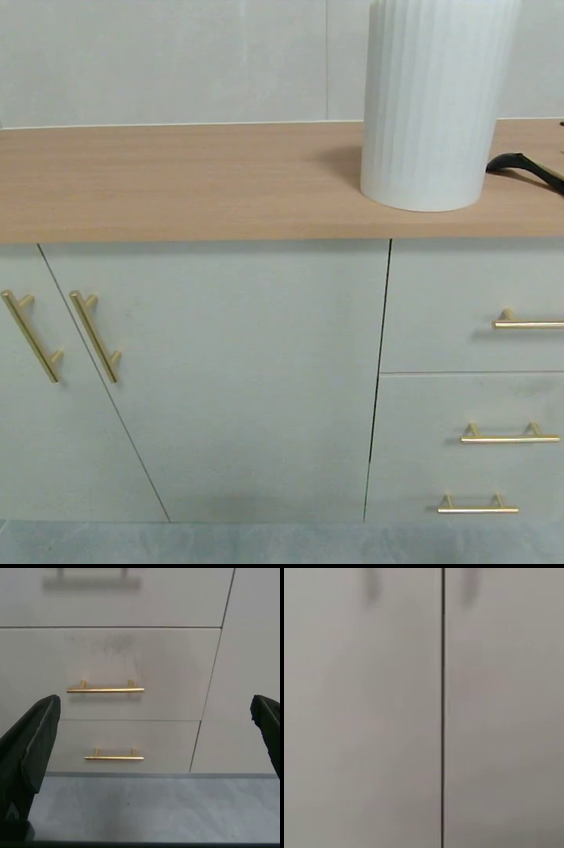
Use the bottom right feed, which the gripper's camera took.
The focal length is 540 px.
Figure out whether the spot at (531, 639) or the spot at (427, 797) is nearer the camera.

The spot at (531, 639)

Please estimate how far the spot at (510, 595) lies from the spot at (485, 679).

8.7 centimeters

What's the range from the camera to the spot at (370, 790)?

60.7 centimeters

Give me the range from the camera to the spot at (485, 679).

51.2 centimeters

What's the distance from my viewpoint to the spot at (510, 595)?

45.9 centimeters

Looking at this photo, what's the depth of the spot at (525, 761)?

57.2 centimeters

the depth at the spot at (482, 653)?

49.5 centimeters

